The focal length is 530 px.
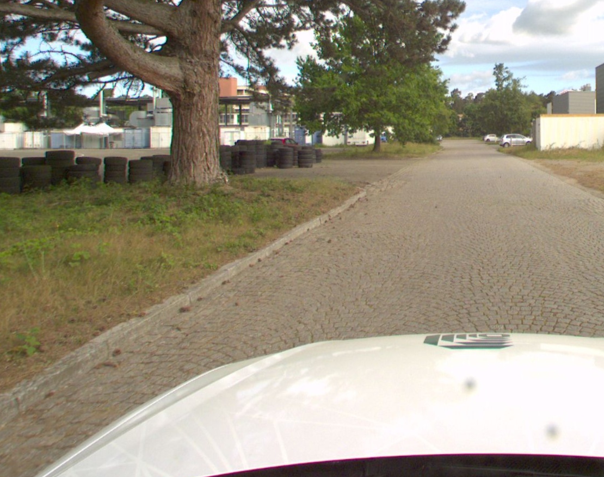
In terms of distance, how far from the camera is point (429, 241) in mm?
7397

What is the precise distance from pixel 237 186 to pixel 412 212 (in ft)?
13.3

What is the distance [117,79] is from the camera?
14.6 metres

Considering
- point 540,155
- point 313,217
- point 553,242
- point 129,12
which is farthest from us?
point 540,155

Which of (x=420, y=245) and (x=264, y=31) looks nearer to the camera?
(x=420, y=245)

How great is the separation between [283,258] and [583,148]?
30.8 m

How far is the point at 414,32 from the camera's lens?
49.8 ft

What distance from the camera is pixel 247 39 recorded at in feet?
53.1

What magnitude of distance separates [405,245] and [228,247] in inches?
89.5

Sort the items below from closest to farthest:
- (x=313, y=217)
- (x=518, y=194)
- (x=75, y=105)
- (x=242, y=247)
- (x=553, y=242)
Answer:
(x=553, y=242) → (x=242, y=247) → (x=313, y=217) → (x=518, y=194) → (x=75, y=105)

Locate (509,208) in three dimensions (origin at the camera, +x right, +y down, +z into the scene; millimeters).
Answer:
(4137, -488, 10143)

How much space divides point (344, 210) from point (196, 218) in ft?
11.4

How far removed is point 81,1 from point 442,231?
245 inches

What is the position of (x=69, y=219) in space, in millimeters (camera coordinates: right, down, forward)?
(-2890, -332, 8254)

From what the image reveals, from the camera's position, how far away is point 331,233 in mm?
8813

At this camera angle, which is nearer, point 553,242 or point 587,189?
point 553,242

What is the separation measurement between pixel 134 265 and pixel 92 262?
1.59 feet

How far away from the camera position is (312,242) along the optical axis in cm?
816

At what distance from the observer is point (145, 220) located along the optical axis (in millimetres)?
9352

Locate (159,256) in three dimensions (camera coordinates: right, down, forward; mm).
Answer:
(-1410, 146, 6452)

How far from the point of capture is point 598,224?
7.89 meters

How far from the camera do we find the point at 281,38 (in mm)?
18472

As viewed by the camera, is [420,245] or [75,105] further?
[75,105]
